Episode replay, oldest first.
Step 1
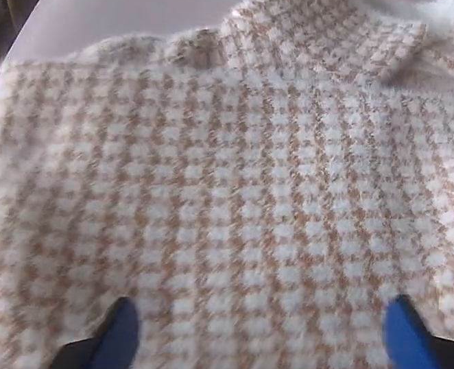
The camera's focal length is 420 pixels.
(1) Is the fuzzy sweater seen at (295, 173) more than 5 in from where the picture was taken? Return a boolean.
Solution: true
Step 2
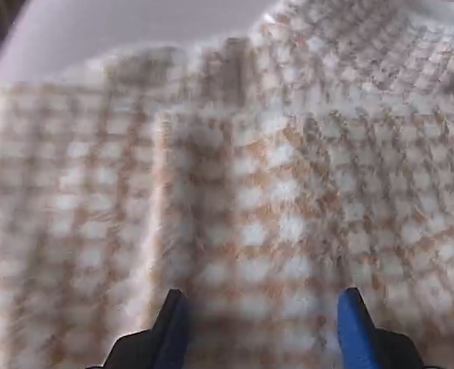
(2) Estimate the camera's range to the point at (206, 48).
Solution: about 7.5 in
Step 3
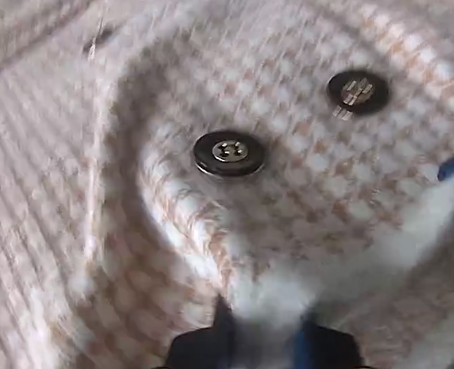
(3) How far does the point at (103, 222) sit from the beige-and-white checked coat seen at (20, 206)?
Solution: about 2.1 in
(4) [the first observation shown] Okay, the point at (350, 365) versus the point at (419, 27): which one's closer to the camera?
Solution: the point at (350, 365)
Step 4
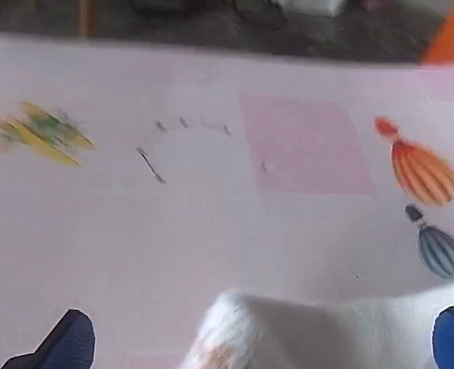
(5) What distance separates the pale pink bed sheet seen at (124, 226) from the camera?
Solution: about 9.3 in
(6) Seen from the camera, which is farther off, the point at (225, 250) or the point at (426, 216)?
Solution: the point at (426, 216)
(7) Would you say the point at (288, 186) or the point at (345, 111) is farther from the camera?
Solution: the point at (345, 111)
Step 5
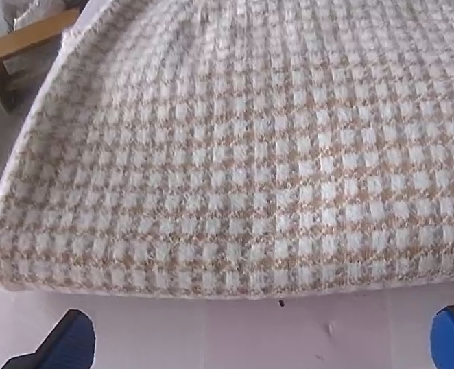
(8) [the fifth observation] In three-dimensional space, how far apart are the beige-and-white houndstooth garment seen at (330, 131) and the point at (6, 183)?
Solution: about 6.9 in
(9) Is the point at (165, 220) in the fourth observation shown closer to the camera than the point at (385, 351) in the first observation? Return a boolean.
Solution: false
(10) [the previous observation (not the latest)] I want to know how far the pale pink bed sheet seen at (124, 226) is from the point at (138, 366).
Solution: about 3.1 in
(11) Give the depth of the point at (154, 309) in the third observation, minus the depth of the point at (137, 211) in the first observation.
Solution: -1.1 in
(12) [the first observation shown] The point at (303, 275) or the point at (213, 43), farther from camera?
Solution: the point at (213, 43)
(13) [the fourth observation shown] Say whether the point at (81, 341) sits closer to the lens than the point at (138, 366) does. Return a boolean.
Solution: true
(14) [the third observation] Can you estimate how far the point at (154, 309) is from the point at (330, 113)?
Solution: about 4.0 in
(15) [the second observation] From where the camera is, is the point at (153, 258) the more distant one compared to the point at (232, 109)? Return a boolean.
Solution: false
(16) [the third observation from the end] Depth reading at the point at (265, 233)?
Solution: about 5.1 in
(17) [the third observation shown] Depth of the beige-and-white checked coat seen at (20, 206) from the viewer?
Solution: about 6.7 in
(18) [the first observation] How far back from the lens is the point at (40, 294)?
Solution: about 5.1 in
